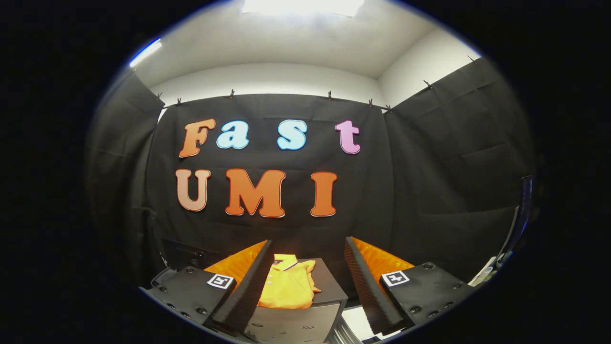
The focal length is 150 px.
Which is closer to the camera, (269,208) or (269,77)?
(269,208)

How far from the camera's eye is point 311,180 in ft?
3.63

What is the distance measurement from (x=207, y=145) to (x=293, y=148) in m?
0.70

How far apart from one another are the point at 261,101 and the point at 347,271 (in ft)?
6.00

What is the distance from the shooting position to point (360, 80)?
5.636 feet

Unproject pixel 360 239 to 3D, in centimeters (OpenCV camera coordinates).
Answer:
(41.1, 60.7, 109.7)

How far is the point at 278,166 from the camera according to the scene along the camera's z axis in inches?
42.37

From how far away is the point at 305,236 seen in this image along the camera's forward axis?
102.4 centimetres

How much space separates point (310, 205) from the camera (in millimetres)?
1073

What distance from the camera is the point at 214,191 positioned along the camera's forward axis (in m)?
0.95

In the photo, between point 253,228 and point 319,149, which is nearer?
point 253,228

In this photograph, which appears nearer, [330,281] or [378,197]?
[330,281]

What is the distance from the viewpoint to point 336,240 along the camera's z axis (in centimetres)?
106.1

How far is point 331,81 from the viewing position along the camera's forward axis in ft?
5.27

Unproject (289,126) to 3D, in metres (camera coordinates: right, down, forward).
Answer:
(-0.163, -0.426, 1.146)

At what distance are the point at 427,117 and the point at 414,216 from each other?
90.9 centimetres

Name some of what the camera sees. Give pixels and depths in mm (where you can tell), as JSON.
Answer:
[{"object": "small yellow-orange polo shirt", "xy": [289, 284], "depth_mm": 376}, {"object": "tall dark-rimmed panel", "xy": [518, 224]}, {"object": "dark box-like stand", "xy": [329, 286], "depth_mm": 407}]

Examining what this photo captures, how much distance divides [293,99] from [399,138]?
1.03 metres
